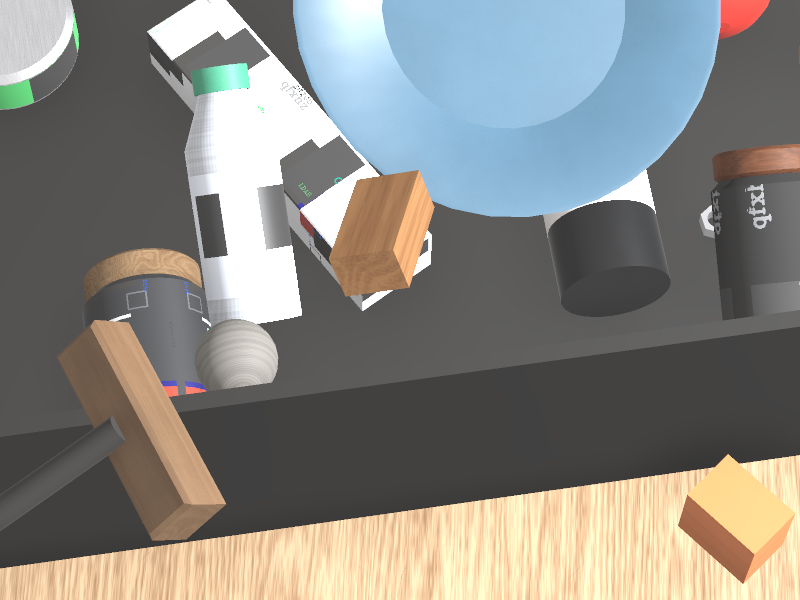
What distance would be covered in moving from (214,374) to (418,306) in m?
0.153

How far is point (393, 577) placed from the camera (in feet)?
4.374

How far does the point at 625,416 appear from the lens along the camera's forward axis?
4.193 feet

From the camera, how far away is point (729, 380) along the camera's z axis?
125.7cm

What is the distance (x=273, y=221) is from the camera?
1326 mm

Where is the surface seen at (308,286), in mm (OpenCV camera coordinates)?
(-50, -7, 1403)

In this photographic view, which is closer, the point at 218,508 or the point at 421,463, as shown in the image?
the point at 218,508

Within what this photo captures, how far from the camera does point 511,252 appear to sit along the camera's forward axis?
141.3 centimetres

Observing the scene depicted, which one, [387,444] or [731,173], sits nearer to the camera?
[387,444]

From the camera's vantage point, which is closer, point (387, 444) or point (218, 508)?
point (218, 508)

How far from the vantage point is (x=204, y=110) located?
1.327 m

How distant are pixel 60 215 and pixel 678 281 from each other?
345 millimetres

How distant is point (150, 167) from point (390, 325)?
16.7cm

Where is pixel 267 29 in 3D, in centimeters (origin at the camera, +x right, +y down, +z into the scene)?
(-7.7, -15.7, 147.5)

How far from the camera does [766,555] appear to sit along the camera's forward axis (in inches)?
52.21

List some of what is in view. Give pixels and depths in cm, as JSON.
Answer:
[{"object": "bottle", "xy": [239, 203], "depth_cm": 131.8}, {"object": "jar", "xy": [757, 229], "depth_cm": 133.8}]

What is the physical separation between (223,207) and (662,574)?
0.299m

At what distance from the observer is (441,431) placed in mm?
1258
